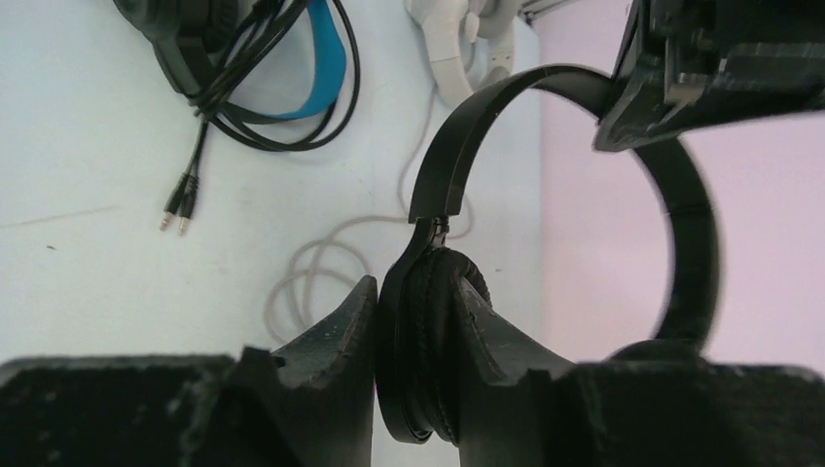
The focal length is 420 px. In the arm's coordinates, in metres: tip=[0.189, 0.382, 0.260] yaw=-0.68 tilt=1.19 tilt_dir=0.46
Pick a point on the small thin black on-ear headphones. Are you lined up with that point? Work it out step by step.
Small thin black on-ear headphones: at (419, 281)
Where the gripper would land if lowered straight down: (189, 286)
Offset right in the picture ≈ -0.009 m, after correcting for the viewing angle (in raw pixels, the point is right of the landing spot)
Offset up in the picture ≈ 0.000 m
Picture right, in the arm's axes = (cos(yaw), sin(yaw)) = (cos(-0.68), sin(-0.68)) = (0.778, -0.629)
Picture up, in the arm's axes = (-sin(yaw), cos(yaw)) = (0.629, 0.778)
Move = offset right * picture right + offset up * picture up = -0.009 * (0.778, -0.629) + 0.000 * (0.629, 0.778) = (-0.007, 0.006) m
Goal = tip + move = (0.189, 0.382) + (-0.007, 0.006) = (0.182, 0.388) m
Length of the move = sqrt((-0.007)^2 + 0.006^2) = 0.009 m
Lined up (within 0.02 m)? 0.009 < 0.02, so yes
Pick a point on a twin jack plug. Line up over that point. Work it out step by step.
Twin jack plug: at (184, 194)
Where the gripper would land if lowered straight down: (189, 286)
Offset right in the picture ≈ -0.009 m
Offset up in the picture ≈ 0.071 m
Picture right, in the arm's axes = (cos(yaw), sin(yaw)) = (cos(-0.68), sin(-0.68)) = (0.778, -0.629)
Picture up, in the arm's axes = (-sin(yaw), cos(yaw)) = (0.629, 0.778)
Move = offset right * picture right + offset up * picture up = -0.009 * (0.778, -0.629) + 0.071 * (0.629, 0.778) = (0.038, 0.061) m
Goal = tip + move = (0.189, 0.382) + (0.038, 0.061) = (0.227, 0.443) m
Length of the move = sqrt(0.038^2 + 0.061^2) = 0.072 m
Lined up before the move (within 0.02 m)? 0.072 >= 0.02, so no
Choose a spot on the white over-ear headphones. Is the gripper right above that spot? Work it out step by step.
White over-ear headphones: at (453, 89)
Where the gripper would land if lowered straight down: (189, 286)
Offset right in the picture ≈ 0.276 m
Offset up in the picture ≈ 0.239 m
Picture right, in the arm's axes = (cos(yaw), sin(yaw)) = (cos(-0.68), sin(-0.68)) = (0.778, -0.629)
Picture up, in the arm's axes = (-sin(yaw), cos(yaw)) = (0.629, 0.778)
Move = offset right * picture right + offset up * picture up = 0.276 * (0.778, -0.629) + 0.239 * (0.629, 0.778) = (0.365, 0.012) m
Goal = tip + move = (0.189, 0.382) + (0.365, 0.012) = (0.554, 0.394) m
Length of the move = sqrt(0.365^2 + 0.012^2) = 0.365 m
Lined up (within 0.02 m)? 0.365 >= 0.02, so no
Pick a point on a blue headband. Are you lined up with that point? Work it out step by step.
Blue headband: at (331, 57)
Where the gripper would land if lowered straight down: (189, 286)
Offset right in the picture ≈ 0.100 m
Offset up in the picture ≈ 0.212 m
Picture right, in the arm's axes = (cos(yaw), sin(yaw)) = (cos(-0.68), sin(-0.68)) = (0.778, -0.629)
Picture up, in the arm's axes = (-sin(yaw), cos(yaw)) = (0.629, 0.778)
Move = offset right * picture right + offset up * picture up = 0.100 * (0.778, -0.629) + 0.212 * (0.629, 0.778) = (0.211, 0.102) m
Goal = tip + move = (0.189, 0.382) + (0.211, 0.102) = (0.400, 0.484) m
Length of the move = sqrt(0.211^2 + 0.102^2) = 0.234 m
Lined up (within 0.02 m)? 0.234 >= 0.02, so no
